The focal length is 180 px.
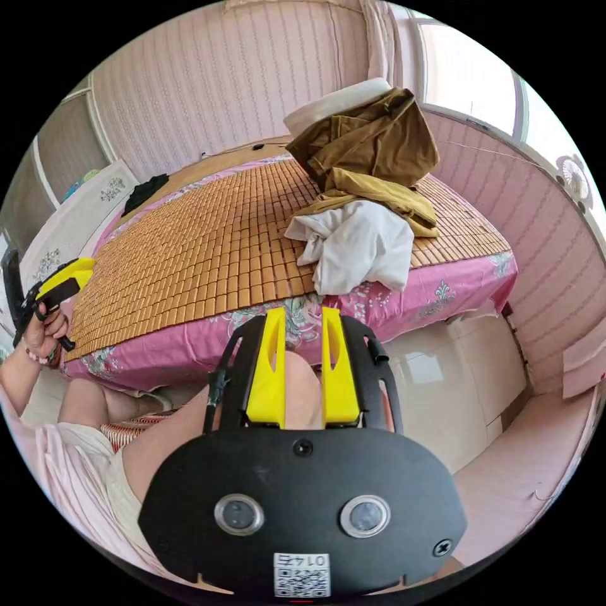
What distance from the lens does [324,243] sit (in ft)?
1.08

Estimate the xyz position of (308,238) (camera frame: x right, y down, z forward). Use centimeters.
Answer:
(1.1, -16.5, 39.5)

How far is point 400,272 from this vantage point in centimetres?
30.9

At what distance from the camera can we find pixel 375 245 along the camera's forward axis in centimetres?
30.6

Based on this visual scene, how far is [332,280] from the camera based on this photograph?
1.048 feet

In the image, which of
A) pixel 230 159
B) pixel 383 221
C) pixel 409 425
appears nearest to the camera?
pixel 383 221

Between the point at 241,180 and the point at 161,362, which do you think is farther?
the point at 241,180

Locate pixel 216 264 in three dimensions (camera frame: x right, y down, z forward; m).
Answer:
(-0.227, -0.116, 0.417)

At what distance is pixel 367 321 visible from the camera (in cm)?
35.2

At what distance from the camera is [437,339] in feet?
2.80

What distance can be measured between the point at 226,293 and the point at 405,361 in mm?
911

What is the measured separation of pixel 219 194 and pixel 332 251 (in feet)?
2.26

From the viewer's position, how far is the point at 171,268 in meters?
0.44

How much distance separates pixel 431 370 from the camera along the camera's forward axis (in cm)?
78.5

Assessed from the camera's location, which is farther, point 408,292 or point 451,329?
point 451,329

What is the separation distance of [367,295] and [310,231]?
0.627ft

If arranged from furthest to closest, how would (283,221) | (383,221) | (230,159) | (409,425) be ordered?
1. (230,159)
2. (409,425)
3. (283,221)
4. (383,221)

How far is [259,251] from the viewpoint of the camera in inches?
16.55

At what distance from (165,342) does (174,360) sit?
48mm

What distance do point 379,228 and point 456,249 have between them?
293 mm

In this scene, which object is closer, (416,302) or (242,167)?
(416,302)

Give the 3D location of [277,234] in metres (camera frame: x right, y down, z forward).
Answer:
(-0.070, -0.199, 0.444)

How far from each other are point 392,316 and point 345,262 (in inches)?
6.56
